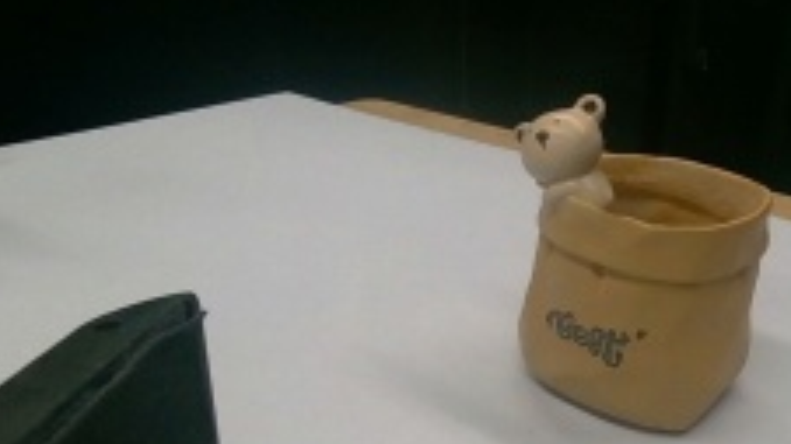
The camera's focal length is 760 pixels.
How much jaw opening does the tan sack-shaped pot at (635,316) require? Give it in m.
about 0.074 m

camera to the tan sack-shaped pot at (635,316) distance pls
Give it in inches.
about 9.7 in

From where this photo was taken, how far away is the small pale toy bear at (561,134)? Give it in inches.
about 9.7 in

